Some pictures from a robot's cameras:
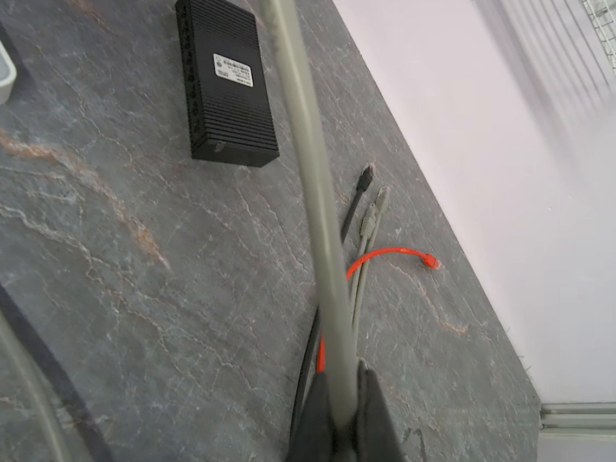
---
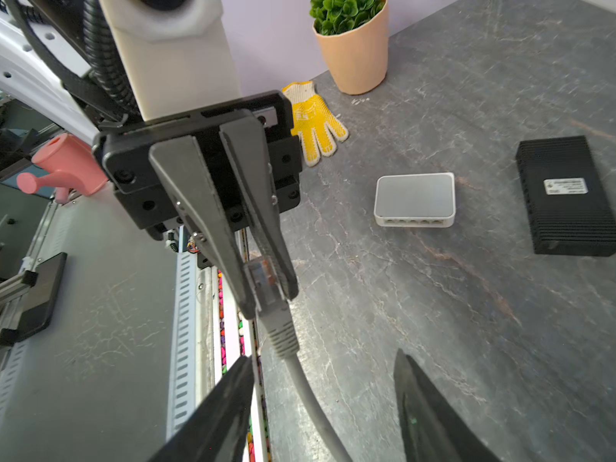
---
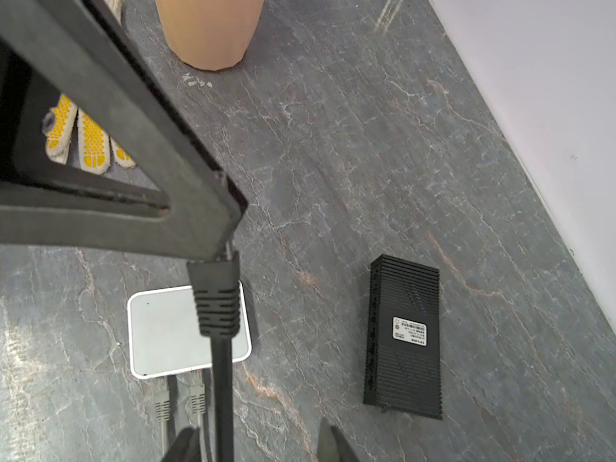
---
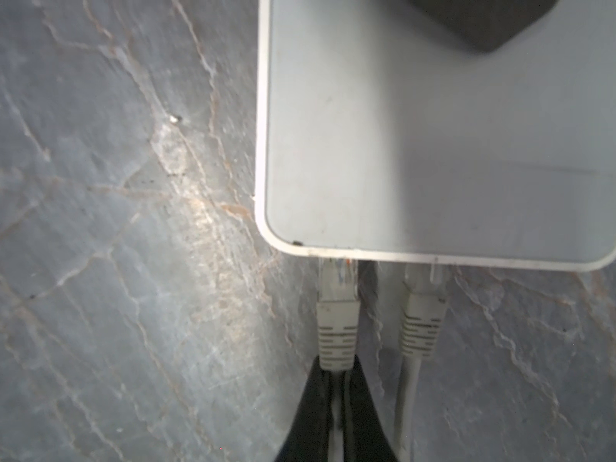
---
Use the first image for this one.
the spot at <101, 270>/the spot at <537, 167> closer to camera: The spot at <101, 270>
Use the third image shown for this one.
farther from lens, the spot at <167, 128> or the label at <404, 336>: The label at <404, 336>
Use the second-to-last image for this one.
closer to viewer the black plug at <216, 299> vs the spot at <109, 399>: The black plug at <216, 299>
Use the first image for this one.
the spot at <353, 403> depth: 8.3 cm
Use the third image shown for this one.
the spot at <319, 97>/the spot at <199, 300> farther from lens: The spot at <319, 97>
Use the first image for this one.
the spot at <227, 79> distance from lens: 29.6 cm
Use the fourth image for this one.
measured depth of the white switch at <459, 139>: 6.6 cm
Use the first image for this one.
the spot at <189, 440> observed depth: 23.9 cm
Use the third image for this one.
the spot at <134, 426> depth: 26.9 cm
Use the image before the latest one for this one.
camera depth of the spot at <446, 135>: 52.0 cm
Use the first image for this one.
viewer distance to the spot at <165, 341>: 24.3 cm
